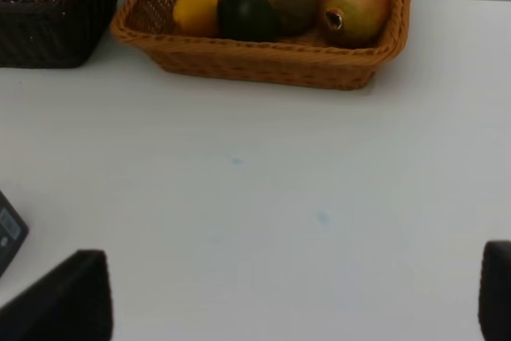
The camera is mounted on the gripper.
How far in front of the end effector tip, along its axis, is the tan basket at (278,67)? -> roughly 16.8 in
